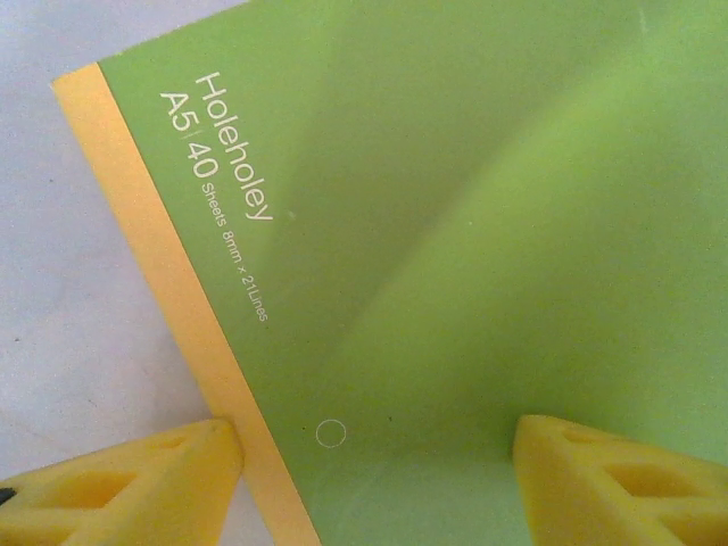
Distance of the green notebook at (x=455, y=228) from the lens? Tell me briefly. Somewhere near 84 mm.
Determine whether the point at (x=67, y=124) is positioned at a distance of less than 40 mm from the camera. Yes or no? No
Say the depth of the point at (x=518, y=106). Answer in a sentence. It's about 81 mm away.
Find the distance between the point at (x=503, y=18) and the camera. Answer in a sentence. The camera is 79 mm from the point at (x=503, y=18).
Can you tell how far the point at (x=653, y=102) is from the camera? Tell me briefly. Maybe 82 mm.
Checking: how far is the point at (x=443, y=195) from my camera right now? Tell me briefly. About 83 mm.
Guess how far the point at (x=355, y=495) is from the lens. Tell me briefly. Estimated at 95 mm.
